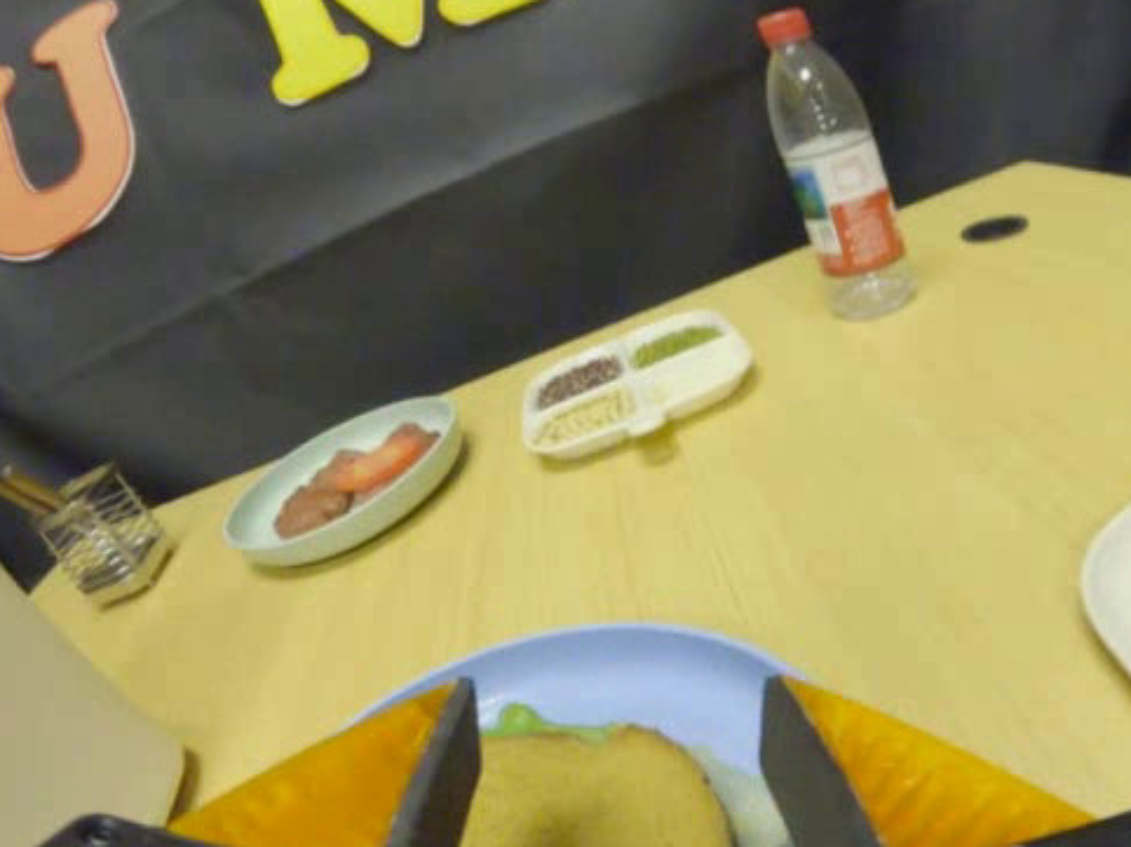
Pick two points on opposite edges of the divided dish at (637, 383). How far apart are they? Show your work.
Real span: about 16.5 cm
Opposite edges: (521, 432), (744, 340)
Apparent span = sqrt((744 - 521)^2 + (432 - 340)^2) = 241 px
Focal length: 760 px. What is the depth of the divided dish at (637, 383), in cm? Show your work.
Depth = focal length * real span / apparent span = 760 * 16.5 / 241 = 52.0 cm
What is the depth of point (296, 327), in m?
0.777
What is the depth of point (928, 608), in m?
0.243
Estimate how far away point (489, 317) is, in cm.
80.2
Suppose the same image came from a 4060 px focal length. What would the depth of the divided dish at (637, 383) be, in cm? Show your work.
Depth = focal length * real span / apparent span = 4060 * 16.5 / 241 = 278.0 cm
